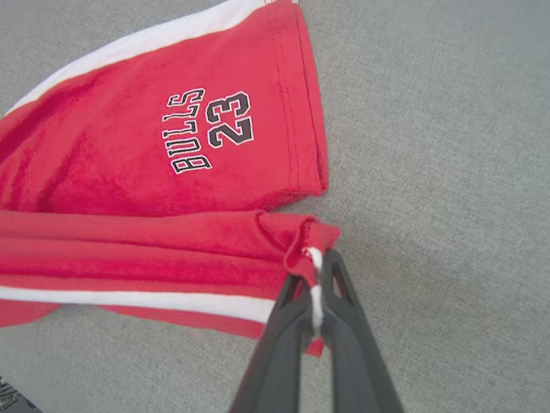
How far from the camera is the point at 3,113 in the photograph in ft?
0.873

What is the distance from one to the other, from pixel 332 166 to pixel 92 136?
0.160 m

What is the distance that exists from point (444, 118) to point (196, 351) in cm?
21.2

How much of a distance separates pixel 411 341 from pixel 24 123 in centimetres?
29.7

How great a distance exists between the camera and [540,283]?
149mm

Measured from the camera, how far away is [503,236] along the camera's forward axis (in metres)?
0.157

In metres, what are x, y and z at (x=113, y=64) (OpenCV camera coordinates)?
(-0.114, -0.101, 0.226)

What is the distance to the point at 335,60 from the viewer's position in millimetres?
197

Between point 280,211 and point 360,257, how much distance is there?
56mm

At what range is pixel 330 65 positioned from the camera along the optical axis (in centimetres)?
19.8

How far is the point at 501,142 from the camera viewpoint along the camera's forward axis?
16.5 cm

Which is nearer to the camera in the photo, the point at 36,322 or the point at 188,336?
the point at 188,336

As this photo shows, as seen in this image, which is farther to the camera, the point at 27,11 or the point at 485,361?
the point at 27,11

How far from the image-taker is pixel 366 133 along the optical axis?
184mm

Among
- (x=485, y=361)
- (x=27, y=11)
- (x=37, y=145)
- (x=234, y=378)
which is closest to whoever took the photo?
(x=485, y=361)

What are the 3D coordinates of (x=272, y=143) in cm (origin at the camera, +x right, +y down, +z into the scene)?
(-0.1, -3.9, 19.1)

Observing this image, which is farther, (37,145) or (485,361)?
(37,145)

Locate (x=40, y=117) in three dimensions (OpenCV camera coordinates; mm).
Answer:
(-168, -64, 233)

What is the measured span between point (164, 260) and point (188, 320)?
1.91 inches

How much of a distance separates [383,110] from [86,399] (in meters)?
0.284

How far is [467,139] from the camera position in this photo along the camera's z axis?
0.169 m

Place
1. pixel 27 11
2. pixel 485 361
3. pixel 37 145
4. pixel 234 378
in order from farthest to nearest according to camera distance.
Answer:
pixel 27 11
pixel 37 145
pixel 234 378
pixel 485 361

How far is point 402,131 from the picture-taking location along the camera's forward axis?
17.9 centimetres
